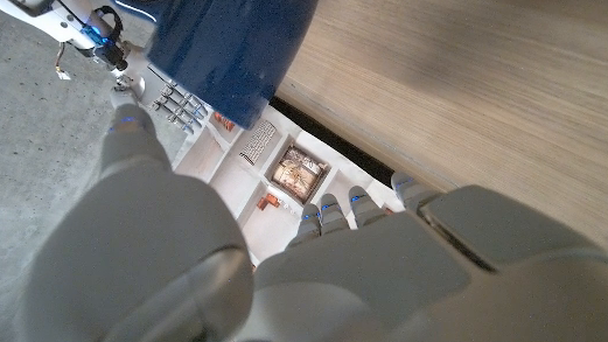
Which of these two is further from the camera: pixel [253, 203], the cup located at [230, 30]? pixel [253, 203]
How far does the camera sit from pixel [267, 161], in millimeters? 795 millimeters
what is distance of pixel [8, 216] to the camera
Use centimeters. 79.5 centimeters
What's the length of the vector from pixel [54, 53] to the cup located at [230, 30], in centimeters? 89.6 centimeters
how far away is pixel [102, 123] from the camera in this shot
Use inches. 34.7 inches
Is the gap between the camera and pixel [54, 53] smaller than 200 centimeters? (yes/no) yes
